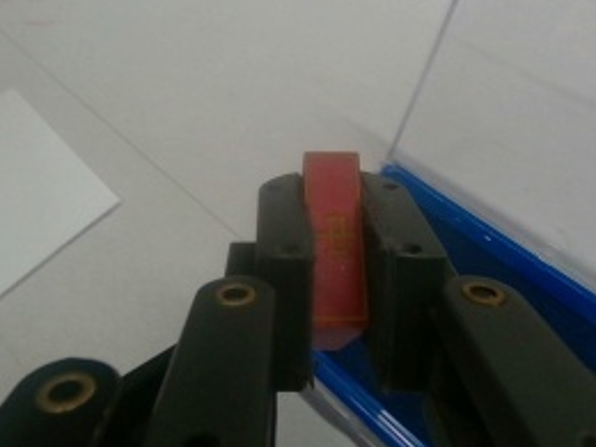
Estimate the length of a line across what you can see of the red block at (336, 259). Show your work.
Real span ≈ 3.9 cm
Endpoints: (330, 151), (341, 345)
Span in pixels = √((341 - 330)² + (345 - 151)²) = 194 px
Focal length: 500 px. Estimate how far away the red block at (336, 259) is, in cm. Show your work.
Depth = focal length · real span / span in pixels = 500 · 3.9 / 194 = 10.1 cm
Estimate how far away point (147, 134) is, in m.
0.240
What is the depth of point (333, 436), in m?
0.163
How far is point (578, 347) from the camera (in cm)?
15.8
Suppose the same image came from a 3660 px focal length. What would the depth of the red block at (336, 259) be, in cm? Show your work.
Depth = focal length · real span / span in pixels = 3660 · 3.9 / 194 = 73.6 cm
